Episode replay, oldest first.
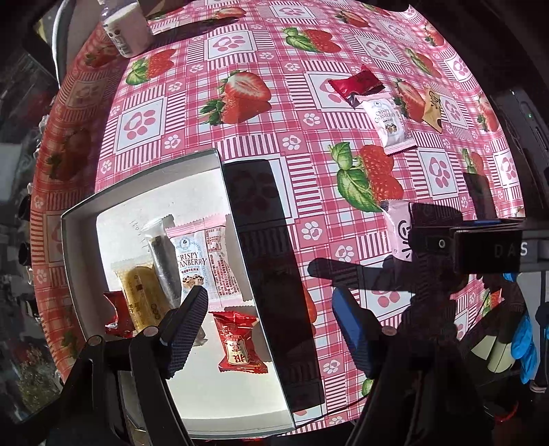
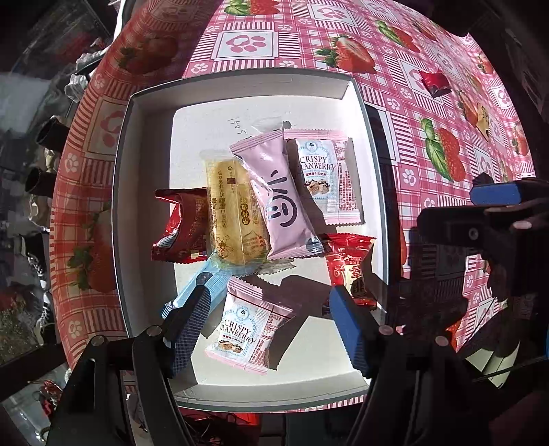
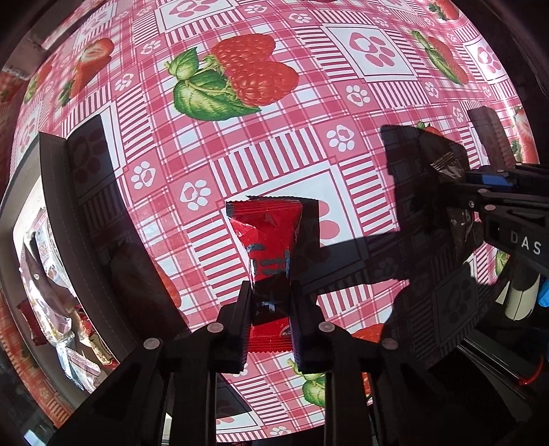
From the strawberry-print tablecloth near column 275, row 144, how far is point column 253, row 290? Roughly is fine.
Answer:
About 8 cm.
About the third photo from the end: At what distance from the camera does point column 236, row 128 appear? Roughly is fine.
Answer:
Somewhere near 20 cm.
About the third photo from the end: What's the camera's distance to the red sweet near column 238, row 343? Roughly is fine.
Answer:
16 cm or so.
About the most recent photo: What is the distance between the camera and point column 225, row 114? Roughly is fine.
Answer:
Close to 10 cm.
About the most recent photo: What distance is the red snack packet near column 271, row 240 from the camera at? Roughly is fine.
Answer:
Close to 10 cm.
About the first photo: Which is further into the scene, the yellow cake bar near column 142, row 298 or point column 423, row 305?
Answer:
Point column 423, row 305 lies farther out.
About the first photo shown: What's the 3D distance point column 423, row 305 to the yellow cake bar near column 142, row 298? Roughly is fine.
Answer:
My estimate is 31 cm.
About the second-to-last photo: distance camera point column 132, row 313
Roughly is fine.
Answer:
Roughly 14 cm from the viewpoint.
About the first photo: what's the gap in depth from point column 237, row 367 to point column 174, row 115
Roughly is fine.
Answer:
4 cm, approximately.
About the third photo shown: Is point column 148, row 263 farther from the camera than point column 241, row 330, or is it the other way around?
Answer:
Point column 148, row 263 is more distant.
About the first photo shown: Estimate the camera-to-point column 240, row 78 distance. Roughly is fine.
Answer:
That's 21 cm.
